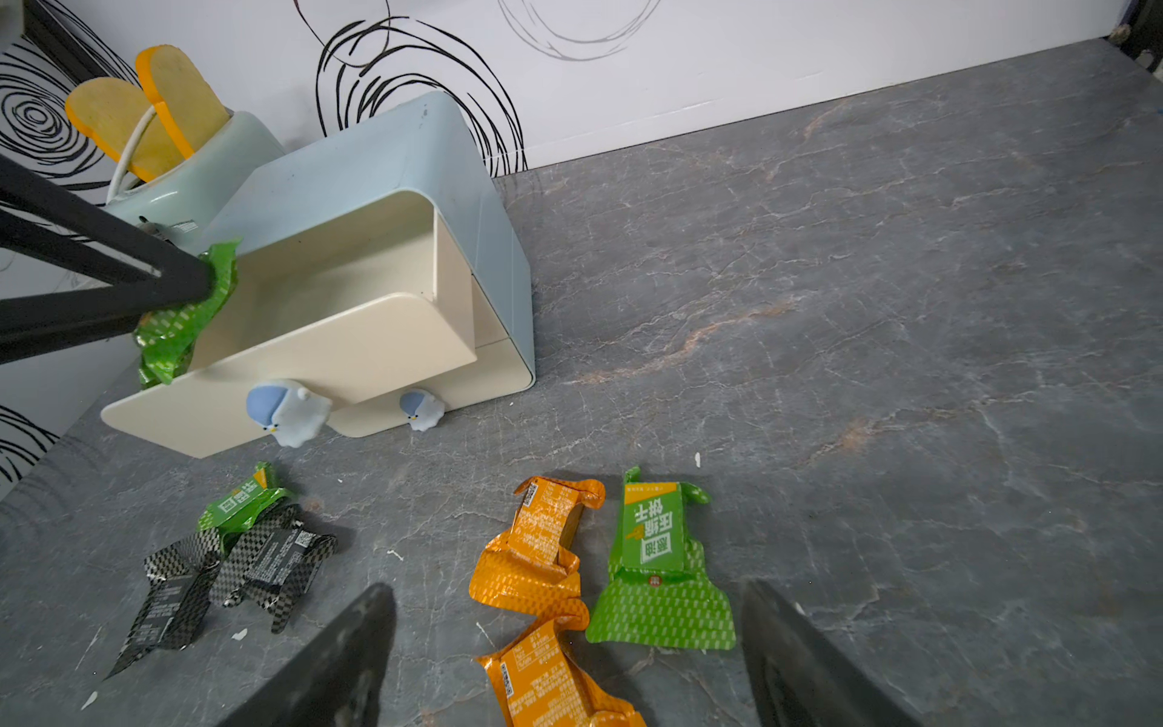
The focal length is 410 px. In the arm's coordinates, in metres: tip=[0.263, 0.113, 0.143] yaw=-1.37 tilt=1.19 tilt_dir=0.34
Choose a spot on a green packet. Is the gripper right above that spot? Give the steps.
Green packet: at (660, 601)
Spot straight below the gripper: (668, 663)
Gap right in the picture ≈ 0.001 m
Gap up in the picture ≈ 0.022 m
Picture right, in the arm's axes = (cos(yaw), sin(yaw)) = (cos(-1.37), sin(-1.37)) = (0.199, -0.980)
Picture up, in the arm's axes = (-sin(yaw), cos(yaw)) = (0.980, 0.199)
Move = gap right × picture right + gap up × picture up = 0.001 × (0.199, -0.980) + 0.022 × (0.980, 0.199) = (0.022, 0.003) m
Target = tip + move = (0.263, 0.113) + (0.022, 0.003) = (0.285, 0.116) m
Distance to move = √(0.022² + 0.003²) = 0.022 m
Lined up (within 0.02 m)? 0.022 ≥ 0.02, so no
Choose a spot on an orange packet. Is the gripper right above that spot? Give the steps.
Orange packet: at (527, 577)
Spot straight below the gripper: (668, 663)
Gap right in the picture ≈ -0.068 m
Gap up in the picture ≈ 0.036 m
Picture right, in the arm's axes = (cos(yaw), sin(yaw)) = (cos(-1.37), sin(-1.37)) = (0.199, -0.980)
Picture up, in the arm's axes = (-sin(yaw), cos(yaw)) = (0.980, 0.199)
Move = gap right × picture right + gap up × picture up = -0.068 × (0.199, -0.980) + 0.036 × (0.980, 0.199) = (0.022, 0.074) m
Target = tip + move = (0.263, 0.113) + (0.022, 0.074) = (0.285, 0.187) m
Distance to move = √(0.022² + 0.074²) = 0.077 m
Lined up (within 0.02 m)? 0.077 ≥ 0.02, so no
